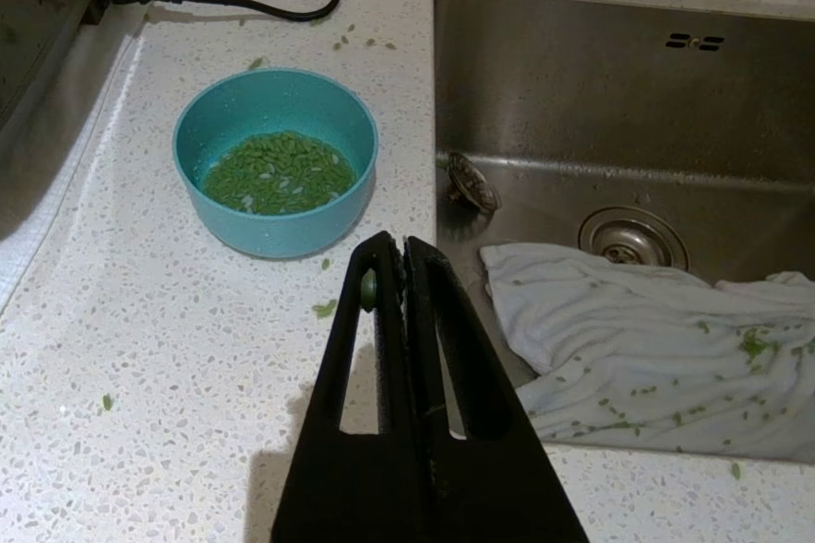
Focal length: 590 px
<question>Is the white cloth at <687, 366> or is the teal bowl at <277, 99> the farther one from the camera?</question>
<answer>the white cloth</answer>
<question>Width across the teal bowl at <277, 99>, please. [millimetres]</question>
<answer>104 mm</answer>
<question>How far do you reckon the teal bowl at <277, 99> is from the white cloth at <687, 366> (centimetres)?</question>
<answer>40.0 cm</answer>
